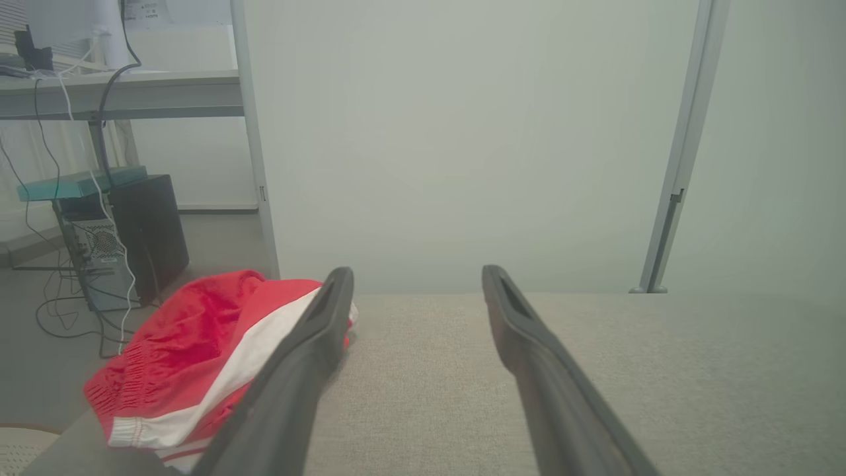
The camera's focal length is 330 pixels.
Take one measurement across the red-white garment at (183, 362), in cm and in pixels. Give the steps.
Actual size ≈ 17.3 cm
Edge pixels: (123, 446), (250, 271)
Size in the image = √((250 - 123)² + (446 - 271)²) = 216 px
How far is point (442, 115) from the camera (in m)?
0.72
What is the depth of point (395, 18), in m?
0.65
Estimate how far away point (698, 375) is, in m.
0.34
